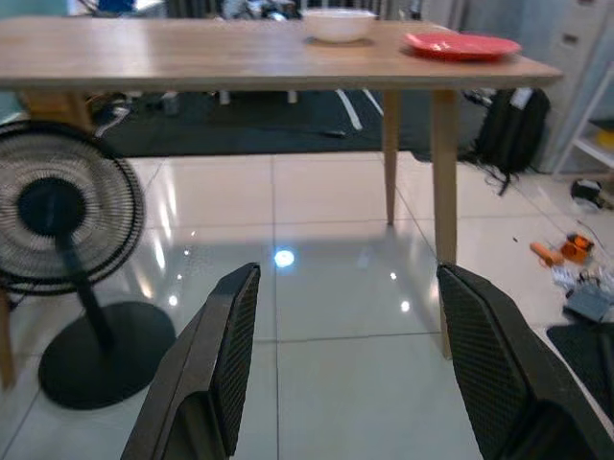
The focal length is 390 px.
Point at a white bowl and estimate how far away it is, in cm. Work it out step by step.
Pixel: (337, 25)
Endpoints: (305, 25), (371, 25)
Size in the image = 371 − 305 = 66 px
True size ≈ 13.0 cm
Distance from the camera = focal length × true size ÷ size in the image = 390 × 13.0 ÷ 66 = 76.8 cm
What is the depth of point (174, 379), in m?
0.069
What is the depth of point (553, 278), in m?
1.202
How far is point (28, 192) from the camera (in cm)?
68.6
